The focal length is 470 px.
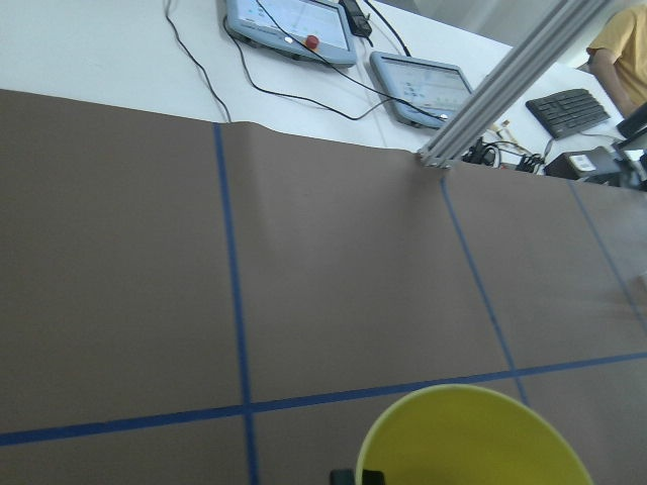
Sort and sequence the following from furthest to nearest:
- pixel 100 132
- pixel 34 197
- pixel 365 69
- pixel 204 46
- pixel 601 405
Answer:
pixel 365 69
pixel 204 46
pixel 601 405
pixel 100 132
pixel 34 197

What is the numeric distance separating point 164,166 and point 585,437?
27.54 inches

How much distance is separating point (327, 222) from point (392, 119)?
0.451 meters

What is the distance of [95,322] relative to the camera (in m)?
0.485

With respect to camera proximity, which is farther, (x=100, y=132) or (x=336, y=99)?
(x=336, y=99)

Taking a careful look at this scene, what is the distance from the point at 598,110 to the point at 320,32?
1.014 meters

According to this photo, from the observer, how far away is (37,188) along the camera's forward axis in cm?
51.1

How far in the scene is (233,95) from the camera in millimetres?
852

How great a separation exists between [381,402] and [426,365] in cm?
8.8

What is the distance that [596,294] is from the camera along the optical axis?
0.846 m

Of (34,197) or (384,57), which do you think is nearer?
(34,197)

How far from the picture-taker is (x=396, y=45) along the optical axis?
1.210 metres

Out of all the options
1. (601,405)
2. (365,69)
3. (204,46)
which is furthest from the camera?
(365,69)

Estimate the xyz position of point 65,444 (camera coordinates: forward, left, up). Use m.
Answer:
(0.423, 0.234, -0.180)

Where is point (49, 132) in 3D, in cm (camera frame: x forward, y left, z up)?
(54.5, 32.0, 13.1)

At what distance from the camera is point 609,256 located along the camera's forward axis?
92.1 cm

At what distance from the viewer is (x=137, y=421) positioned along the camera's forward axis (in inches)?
18.34

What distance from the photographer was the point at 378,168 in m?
0.801

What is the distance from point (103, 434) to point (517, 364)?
1.828 feet

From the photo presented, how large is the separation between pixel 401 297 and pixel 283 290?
18.3 centimetres

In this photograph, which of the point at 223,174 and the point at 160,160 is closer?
the point at 160,160

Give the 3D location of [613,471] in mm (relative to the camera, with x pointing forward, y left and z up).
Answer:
(660, -409, -320)

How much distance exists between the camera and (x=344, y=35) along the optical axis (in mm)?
1071
